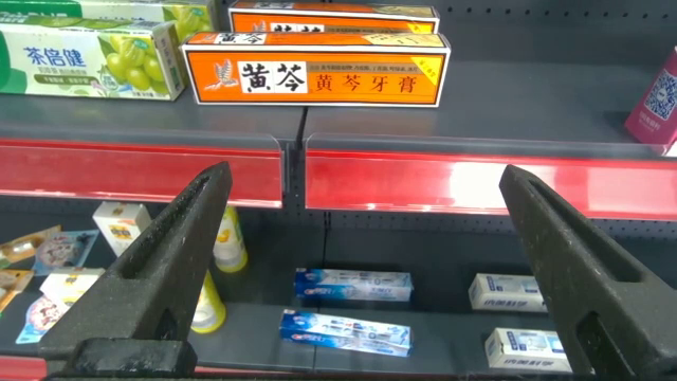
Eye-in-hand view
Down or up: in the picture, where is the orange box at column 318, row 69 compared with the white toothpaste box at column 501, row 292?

Up.

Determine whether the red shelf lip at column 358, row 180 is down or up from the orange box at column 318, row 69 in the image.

Down.

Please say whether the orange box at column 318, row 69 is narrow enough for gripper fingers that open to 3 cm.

No.

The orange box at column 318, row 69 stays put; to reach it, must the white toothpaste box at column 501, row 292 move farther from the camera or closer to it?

Closer.

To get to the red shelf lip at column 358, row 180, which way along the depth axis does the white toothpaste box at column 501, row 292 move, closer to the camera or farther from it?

Closer.

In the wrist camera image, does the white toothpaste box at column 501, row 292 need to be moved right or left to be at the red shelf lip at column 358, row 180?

Left.

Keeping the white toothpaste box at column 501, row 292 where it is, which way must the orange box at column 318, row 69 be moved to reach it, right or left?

Right.

